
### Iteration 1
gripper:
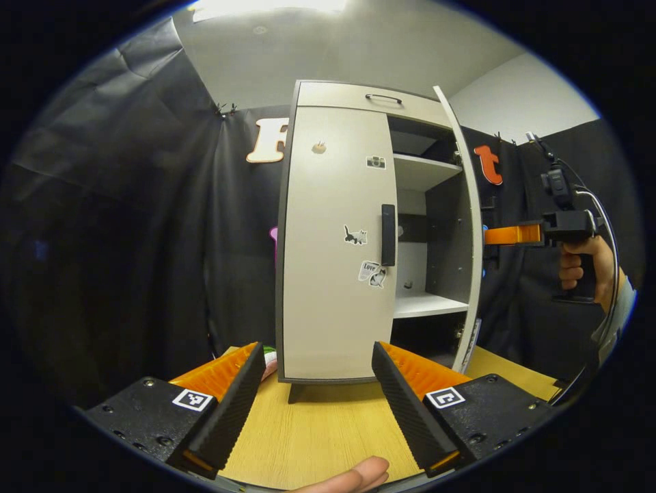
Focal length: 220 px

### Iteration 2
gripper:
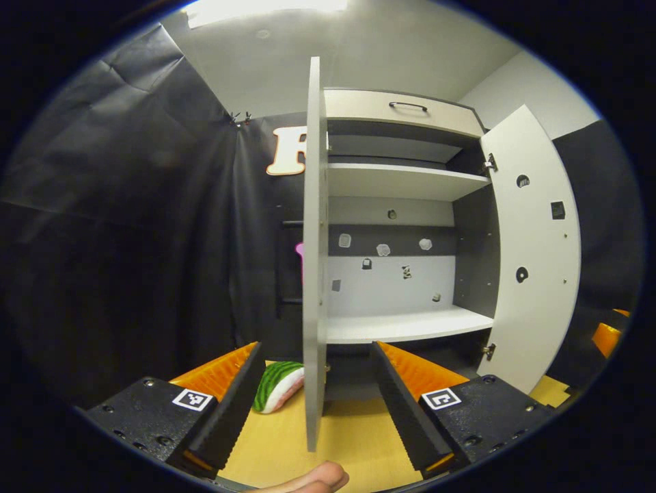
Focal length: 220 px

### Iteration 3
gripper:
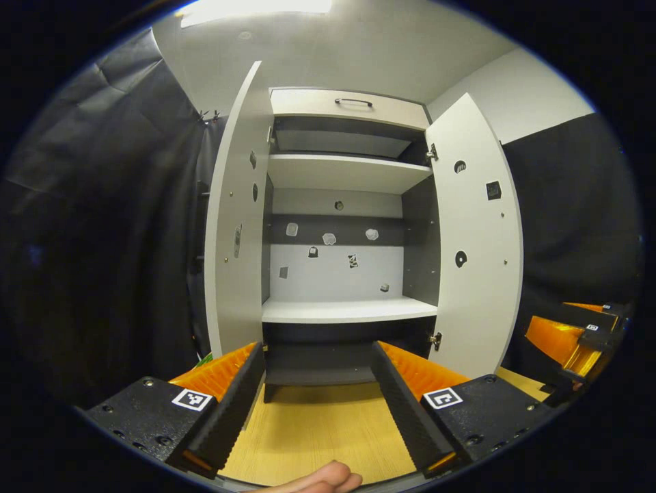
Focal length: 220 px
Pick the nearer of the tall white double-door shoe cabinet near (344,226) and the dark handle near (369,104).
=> dark handle
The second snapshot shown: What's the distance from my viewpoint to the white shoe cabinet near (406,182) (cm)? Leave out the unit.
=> 54.2
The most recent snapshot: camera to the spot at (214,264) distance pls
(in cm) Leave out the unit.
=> 23.0
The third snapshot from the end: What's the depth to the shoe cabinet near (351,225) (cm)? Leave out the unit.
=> 46.2
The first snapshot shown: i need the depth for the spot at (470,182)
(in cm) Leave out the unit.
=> 47.9
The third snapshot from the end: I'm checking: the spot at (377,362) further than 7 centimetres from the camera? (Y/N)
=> Y
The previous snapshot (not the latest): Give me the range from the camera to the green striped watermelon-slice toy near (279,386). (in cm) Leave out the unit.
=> 56.9
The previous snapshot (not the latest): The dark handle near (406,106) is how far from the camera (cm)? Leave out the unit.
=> 46.2
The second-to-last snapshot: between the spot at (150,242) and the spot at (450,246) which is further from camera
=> spot at (450,246)
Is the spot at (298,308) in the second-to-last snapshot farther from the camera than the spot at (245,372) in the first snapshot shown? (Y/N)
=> Y
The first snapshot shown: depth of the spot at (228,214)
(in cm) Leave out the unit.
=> 87.4
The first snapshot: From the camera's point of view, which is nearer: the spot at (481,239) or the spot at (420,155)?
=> spot at (481,239)
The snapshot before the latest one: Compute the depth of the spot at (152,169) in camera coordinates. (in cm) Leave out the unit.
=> 39.5
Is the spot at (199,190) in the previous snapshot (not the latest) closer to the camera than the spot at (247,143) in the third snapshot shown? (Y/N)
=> N
